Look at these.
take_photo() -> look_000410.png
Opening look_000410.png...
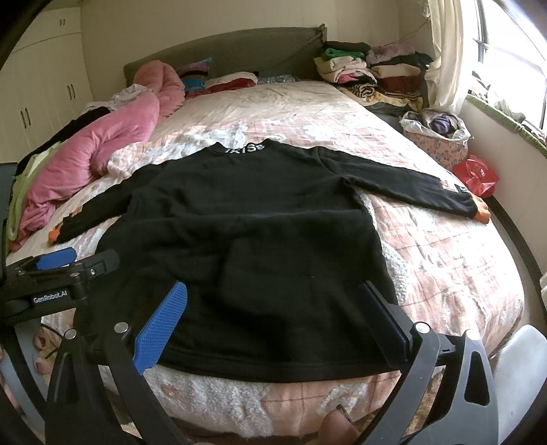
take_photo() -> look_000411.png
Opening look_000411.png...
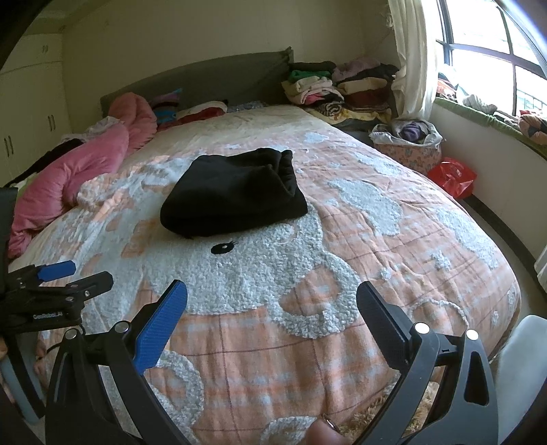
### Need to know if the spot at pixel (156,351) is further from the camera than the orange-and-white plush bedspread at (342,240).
no

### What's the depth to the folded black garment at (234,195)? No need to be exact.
262 millimeters

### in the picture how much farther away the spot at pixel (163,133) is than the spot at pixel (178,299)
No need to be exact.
1243 millimeters

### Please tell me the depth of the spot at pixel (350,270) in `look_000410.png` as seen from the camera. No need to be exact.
218 millimeters

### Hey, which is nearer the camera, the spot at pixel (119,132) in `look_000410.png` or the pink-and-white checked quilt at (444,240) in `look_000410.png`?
the pink-and-white checked quilt at (444,240) in `look_000410.png`

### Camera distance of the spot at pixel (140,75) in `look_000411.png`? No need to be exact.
1528 millimeters

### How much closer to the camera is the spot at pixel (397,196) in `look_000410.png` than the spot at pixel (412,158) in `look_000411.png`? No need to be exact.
823 millimeters

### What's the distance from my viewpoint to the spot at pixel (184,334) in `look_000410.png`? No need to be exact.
183 millimeters

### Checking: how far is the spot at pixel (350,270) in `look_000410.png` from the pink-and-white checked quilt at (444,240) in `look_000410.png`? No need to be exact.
180 millimeters

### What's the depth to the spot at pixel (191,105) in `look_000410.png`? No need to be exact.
1176 millimeters

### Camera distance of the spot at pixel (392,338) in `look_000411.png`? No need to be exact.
63 millimeters

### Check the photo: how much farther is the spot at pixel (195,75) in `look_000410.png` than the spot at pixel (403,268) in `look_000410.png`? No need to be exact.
1213 millimeters

